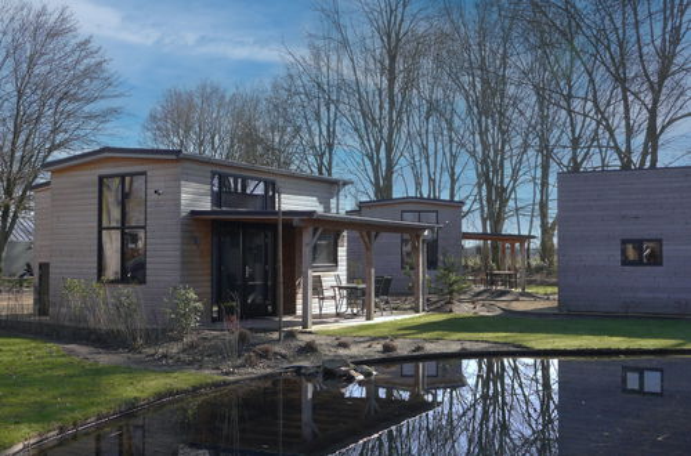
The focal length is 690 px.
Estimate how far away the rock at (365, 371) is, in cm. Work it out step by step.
Edge pixels: (354, 367), (375, 375)
Actual size ≈ 35.1 cm
Size in pixels = sqrt((375 - 354)^2 + (375 - 367)^2) = 22 px
Distance from the camera = focal length * actual size / size in pixels = 690 * 35.1 / 22 = 1100.9 cm
